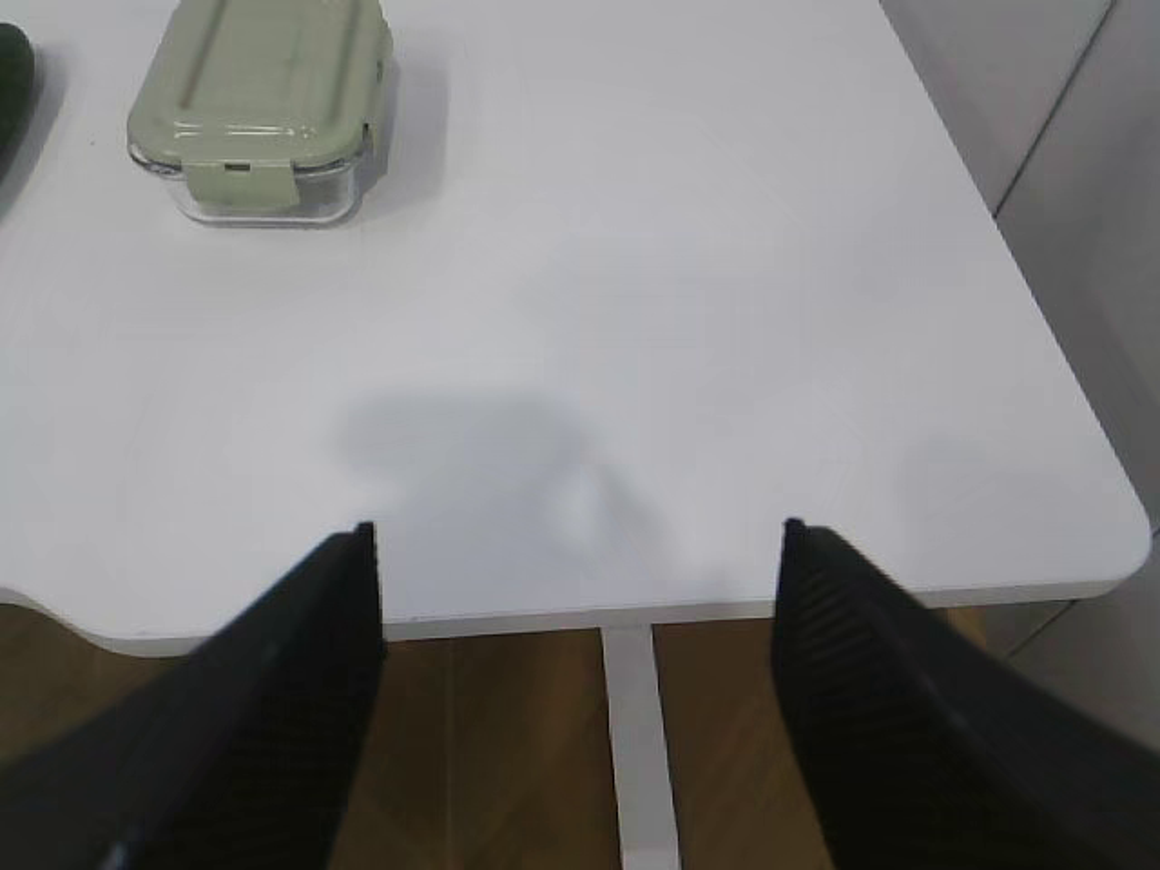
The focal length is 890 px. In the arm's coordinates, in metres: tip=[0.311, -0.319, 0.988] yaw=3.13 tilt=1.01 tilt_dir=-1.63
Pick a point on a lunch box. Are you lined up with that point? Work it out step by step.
Lunch box: at (265, 111)
Spot straight below the gripper: (515, 816)
Error right in the picture ≈ -0.115 m
Error up in the picture ≈ 0.269 m
Picture right, in the arm's axes = (cos(yaw), sin(yaw)) = (cos(3.13), sin(3.13)) = (-1.000, 0.012)
Picture up, in the arm's axes = (-sin(yaw), cos(yaw)) = (-0.012, -1.000)
Move = error right × picture right + error up × picture up = -0.115 × (-1.000, 0.012) + 0.269 × (-0.012, -1.000) = (0.112, -0.270) m
New position = tip + move = (0.311, -0.319) + (0.112, -0.270) = (0.423, -0.589) m
Distance to move = √(0.112² + (-0.270)²) = 0.292 m
Lined up (within 0.02 m)? 0.292 ≥ 0.02, so no
